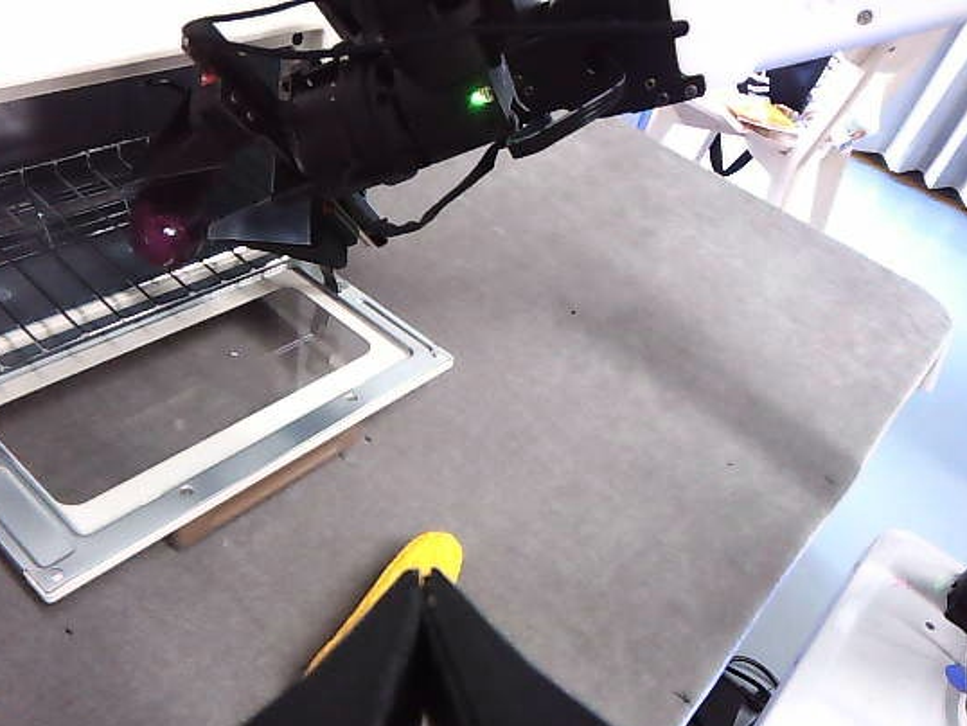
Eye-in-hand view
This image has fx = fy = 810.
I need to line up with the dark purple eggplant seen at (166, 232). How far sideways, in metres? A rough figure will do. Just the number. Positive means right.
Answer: -0.15
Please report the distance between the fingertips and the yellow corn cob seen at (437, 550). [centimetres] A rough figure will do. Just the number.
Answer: 33
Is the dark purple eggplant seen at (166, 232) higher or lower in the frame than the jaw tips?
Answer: higher
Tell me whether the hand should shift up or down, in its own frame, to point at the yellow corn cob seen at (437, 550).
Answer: down
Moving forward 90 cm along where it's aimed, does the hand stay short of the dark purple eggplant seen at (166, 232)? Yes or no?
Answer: no
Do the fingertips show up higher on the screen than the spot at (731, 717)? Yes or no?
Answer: yes
